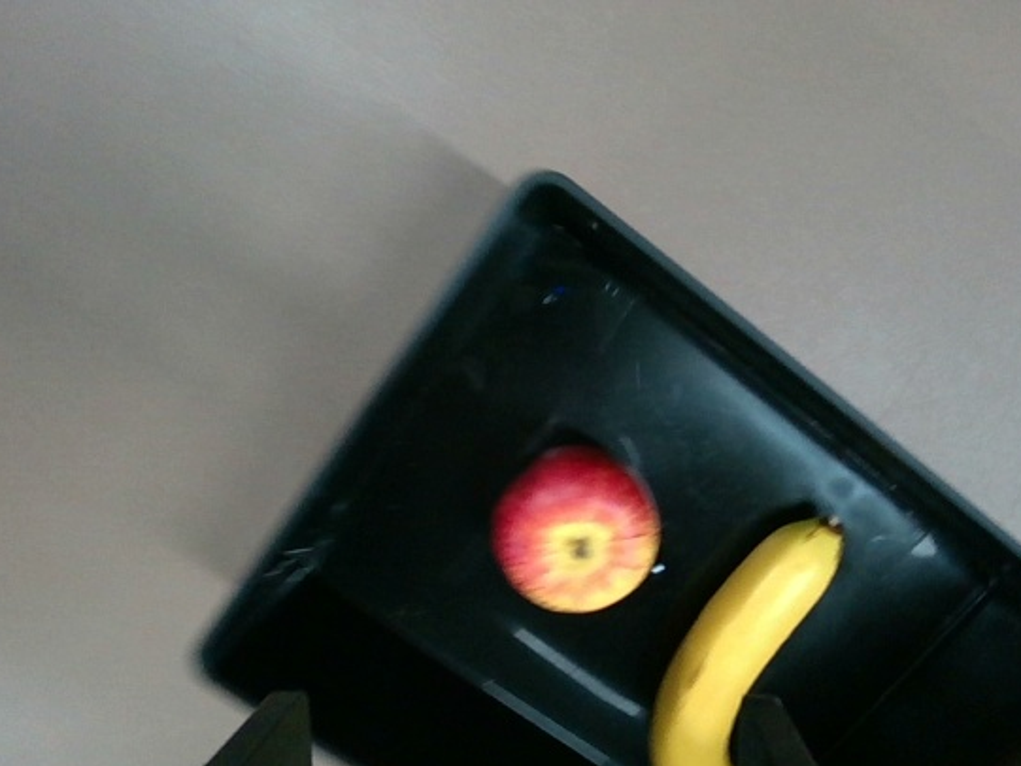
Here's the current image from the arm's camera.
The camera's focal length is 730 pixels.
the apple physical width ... 72mm
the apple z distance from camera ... 307mm
